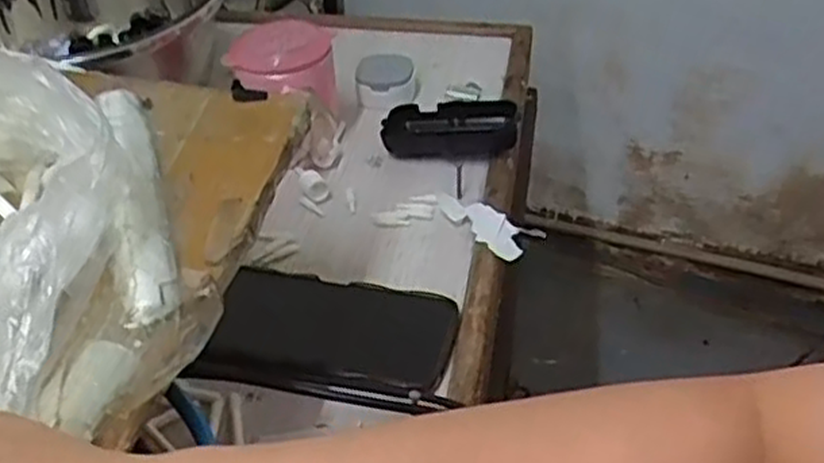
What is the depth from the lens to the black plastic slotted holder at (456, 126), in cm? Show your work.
Edge pixels: (380, 132), (517, 129)
Real span parallel to the image plane ≈ 11.5 cm
Span in the image = √((517 − 380)² + (132 − 129)²) = 137 px
Focal length ≈ 820 px
Depth = focal length × real span / span in the image = 820 × 11.5 / 137 = 68.8 cm
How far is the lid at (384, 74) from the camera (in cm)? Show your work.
Edge pixels: (355, 72), (414, 72)
Real span parallel to the image plane ≈ 5.4 cm
Span in the image = 414 − 355 = 59 px
Depth = focal length × real span / span in the image = 820 × 5.4 / 59 = 75.1 cm
